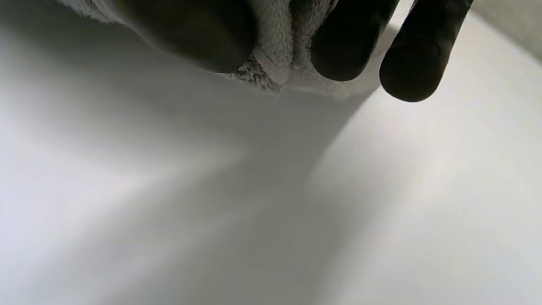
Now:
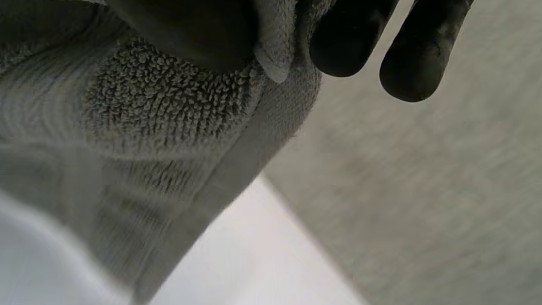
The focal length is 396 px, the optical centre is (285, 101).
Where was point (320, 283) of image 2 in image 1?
out of view
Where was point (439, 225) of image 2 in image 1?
out of view
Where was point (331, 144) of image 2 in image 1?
out of view
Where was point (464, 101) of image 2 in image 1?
out of view
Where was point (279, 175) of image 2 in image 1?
out of view
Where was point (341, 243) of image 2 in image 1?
out of view
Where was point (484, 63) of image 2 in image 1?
out of view
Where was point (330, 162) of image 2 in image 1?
out of view
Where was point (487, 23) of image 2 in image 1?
out of view
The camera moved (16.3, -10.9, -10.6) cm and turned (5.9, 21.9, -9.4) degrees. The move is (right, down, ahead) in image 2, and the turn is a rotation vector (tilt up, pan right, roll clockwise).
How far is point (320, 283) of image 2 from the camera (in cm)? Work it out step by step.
Match in image 1: out of view, so can't triangulate
Estimated depth ≈ 65.8 cm
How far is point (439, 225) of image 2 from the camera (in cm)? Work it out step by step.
Match in image 1: out of view, so can't triangulate
Estimated depth ≈ 66.1 cm
